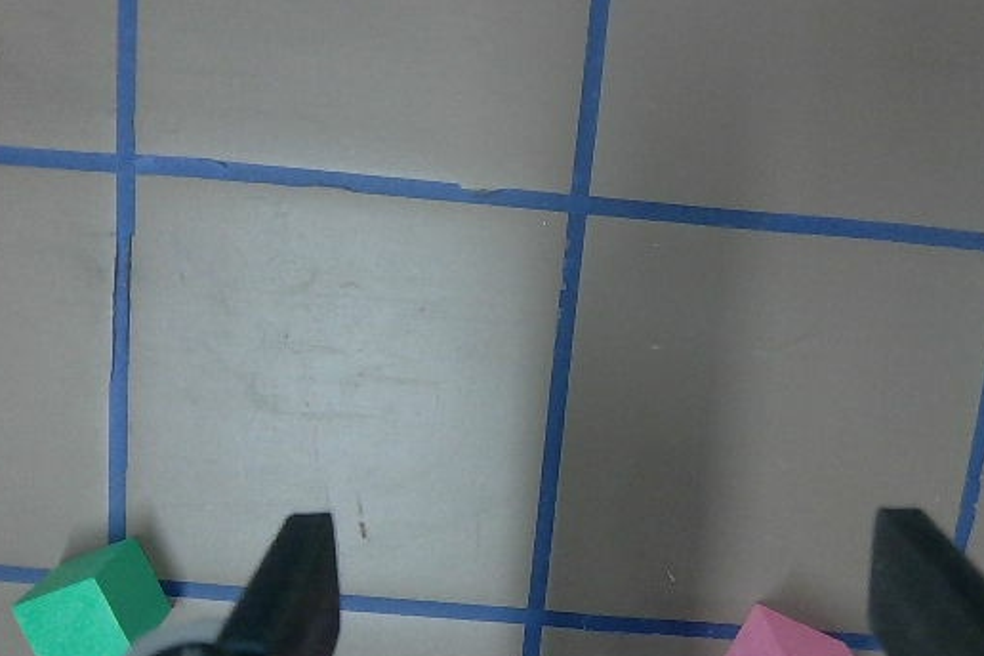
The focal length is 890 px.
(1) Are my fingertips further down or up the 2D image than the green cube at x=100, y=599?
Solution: Up
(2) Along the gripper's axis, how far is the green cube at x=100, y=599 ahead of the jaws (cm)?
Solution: 25.7 centimetres
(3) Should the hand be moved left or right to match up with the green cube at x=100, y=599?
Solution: Left
